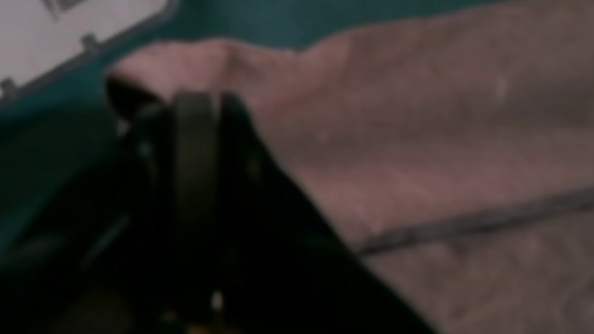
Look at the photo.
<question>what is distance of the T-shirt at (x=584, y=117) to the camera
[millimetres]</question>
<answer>It's 165 millimetres away.</answer>
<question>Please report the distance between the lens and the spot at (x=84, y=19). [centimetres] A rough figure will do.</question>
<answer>Somewhere near 12 centimetres.</answer>
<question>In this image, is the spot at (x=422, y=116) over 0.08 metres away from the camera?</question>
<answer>yes</answer>
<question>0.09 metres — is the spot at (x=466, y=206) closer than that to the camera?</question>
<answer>no</answer>
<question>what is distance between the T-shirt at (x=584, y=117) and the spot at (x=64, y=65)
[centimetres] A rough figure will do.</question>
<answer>Just about 14 centimetres.</answer>
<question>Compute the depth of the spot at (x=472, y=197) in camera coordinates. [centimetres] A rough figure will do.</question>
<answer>Roughly 16 centimetres from the viewpoint.</answer>
